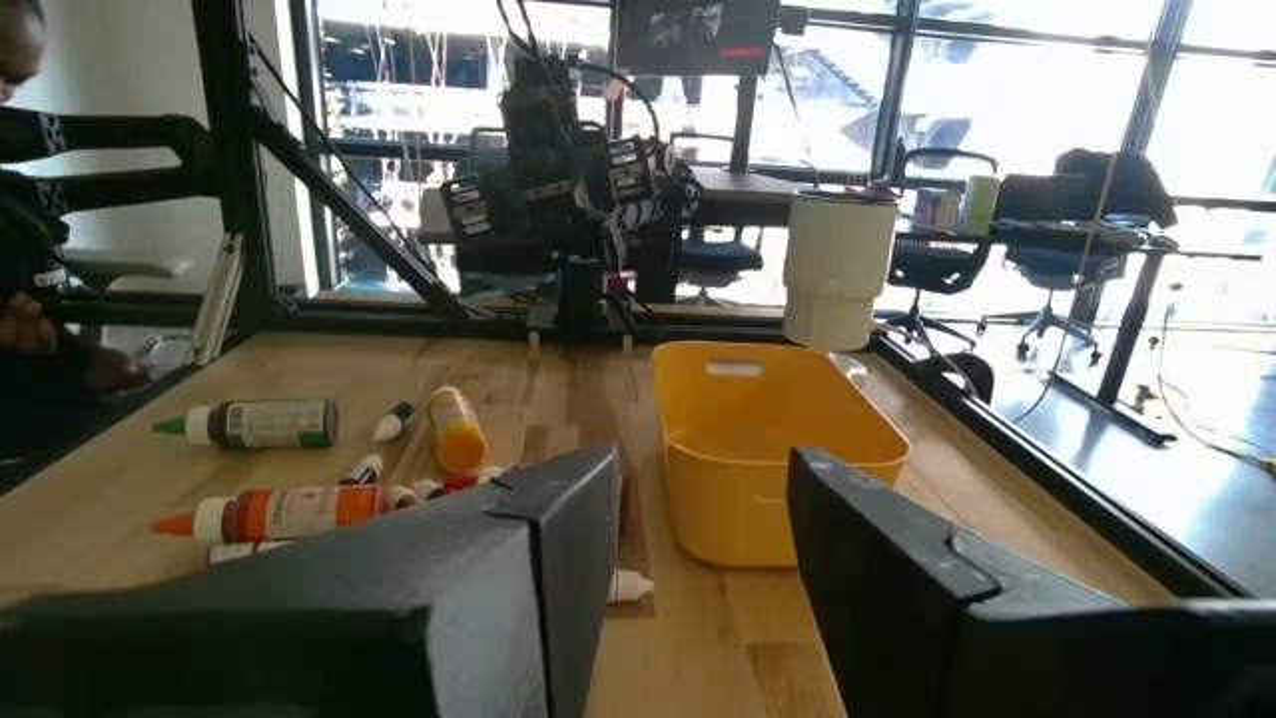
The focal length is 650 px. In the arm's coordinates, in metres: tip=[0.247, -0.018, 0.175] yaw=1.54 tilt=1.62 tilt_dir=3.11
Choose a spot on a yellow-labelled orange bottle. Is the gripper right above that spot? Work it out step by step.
Yellow-labelled orange bottle: at (453, 419)
Where the gripper would land: below the picture
Error right in the picture ≈ -0.146 m
Error up in the picture ≈ 0.333 m
Picture right, in the arm's axes = (cos(yaw), sin(yaw)) = (cos(1.54), sin(1.54)) = (0.031, 1.000)
Picture up, in the arm's axes = (-sin(yaw), cos(yaw)) = (-1.000, 0.031)
Move = error right * picture right + error up * picture up = -0.146 * (0.031, 1.000) + 0.333 * (-1.000, 0.031) = (-0.338, -0.136) m
Goal = tip + move = (0.247, -0.018) + (-0.338, -0.136) = (-0.091, -0.154) m
Distance to move = sqrt((-0.338)^2 + (-0.136)^2) = 0.364 m
Lined up (within 0.02 m)? 0.364 >= 0.02, so no
